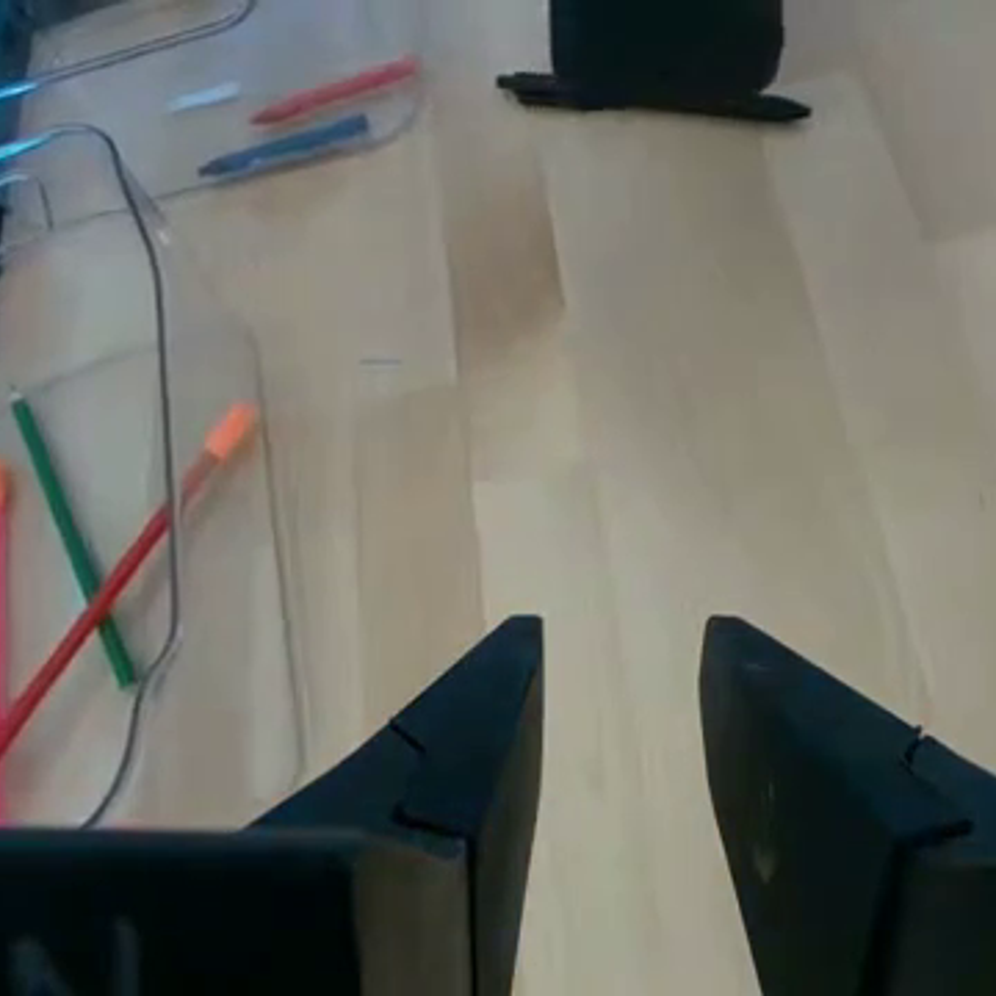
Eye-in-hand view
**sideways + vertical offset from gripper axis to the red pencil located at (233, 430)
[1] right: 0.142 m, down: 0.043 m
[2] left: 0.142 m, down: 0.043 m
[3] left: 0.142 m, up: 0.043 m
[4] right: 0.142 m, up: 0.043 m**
2

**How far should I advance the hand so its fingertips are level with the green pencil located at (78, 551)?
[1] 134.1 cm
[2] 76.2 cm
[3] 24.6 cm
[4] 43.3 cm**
3

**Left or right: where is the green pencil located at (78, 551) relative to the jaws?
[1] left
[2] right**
1

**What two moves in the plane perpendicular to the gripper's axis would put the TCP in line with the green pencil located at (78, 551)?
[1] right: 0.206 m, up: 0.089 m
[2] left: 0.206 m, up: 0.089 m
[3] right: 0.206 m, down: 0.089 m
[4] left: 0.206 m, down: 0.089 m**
4

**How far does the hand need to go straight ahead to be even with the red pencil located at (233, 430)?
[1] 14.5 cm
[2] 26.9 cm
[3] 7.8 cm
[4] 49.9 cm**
2

